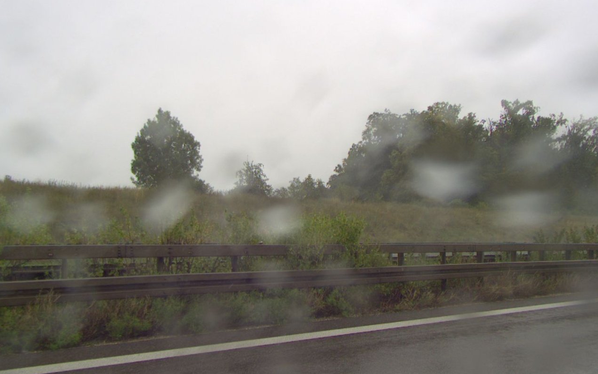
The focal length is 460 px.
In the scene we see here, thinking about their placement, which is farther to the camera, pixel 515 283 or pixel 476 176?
pixel 476 176

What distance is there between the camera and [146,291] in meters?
6.40

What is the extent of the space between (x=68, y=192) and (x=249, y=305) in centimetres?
3119

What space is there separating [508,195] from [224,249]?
280ft

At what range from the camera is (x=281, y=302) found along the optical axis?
24.3 feet

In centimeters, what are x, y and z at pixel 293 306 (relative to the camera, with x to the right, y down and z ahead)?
(-9, 186, 747)

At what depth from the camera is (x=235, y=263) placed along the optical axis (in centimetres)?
776

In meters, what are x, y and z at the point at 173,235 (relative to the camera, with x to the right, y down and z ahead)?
(-1.99, 0.73, 7.17)

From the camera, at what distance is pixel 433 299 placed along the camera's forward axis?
9.67m

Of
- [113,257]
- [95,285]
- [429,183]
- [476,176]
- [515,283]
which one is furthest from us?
[429,183]

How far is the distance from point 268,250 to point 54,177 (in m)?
32.4

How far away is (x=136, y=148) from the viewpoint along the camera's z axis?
2076 inches

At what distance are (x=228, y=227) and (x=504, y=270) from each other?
7105mm

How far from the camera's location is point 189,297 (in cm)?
686

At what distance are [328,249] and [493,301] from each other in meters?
3.84

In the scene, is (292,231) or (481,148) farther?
(481,148)

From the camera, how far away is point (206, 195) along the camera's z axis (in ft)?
135

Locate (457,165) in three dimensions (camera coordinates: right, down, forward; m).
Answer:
(24.72, -3.04, 76.94)

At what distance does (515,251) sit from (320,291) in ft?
28.7

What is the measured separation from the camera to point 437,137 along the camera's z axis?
3042 inches

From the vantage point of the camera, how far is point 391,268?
9.33 meters

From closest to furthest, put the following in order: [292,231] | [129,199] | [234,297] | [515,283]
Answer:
1. [234,297]
2. [292,231]
3. [515,283]
4. [129,199]

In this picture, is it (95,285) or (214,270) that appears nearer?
(95,285)
